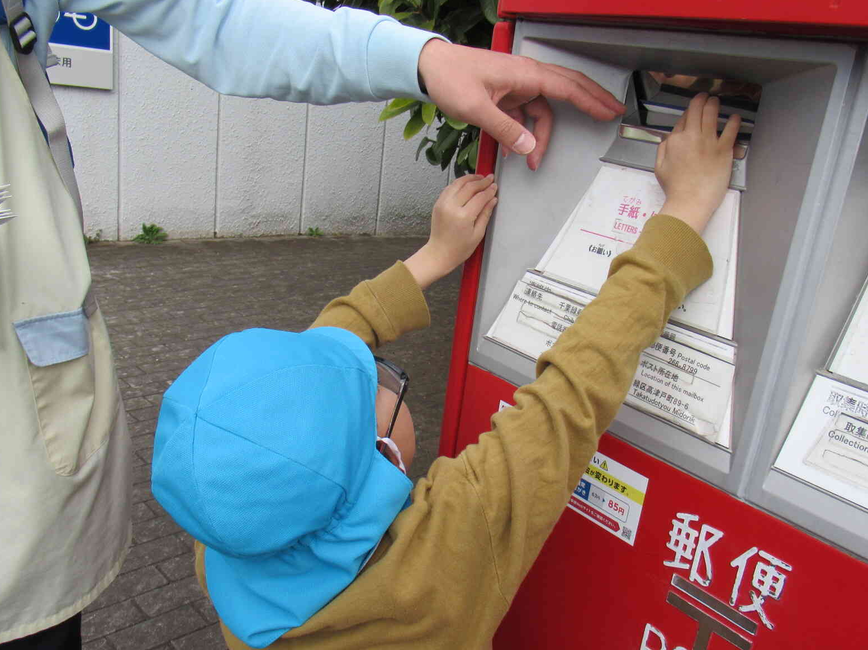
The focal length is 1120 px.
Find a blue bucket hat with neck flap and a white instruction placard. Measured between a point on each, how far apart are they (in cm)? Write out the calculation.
Blue bucket hat with neck flap: pixel (276, 472), depth: about 94.6 cm
White instruction placard: pixel (662, 368), depth: about 113.4 cm
Gap across the image: about 37.1 cm
Depth gap = 113.4 - 94.6 = 18.8 cm
Distance = sqrt(gap across the image^2 + depth gap^2) = sqrt(37.1^2 + 18.8^2) = 41.6 cm
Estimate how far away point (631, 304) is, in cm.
104.3
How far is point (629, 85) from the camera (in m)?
1.19
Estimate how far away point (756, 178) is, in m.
1.05
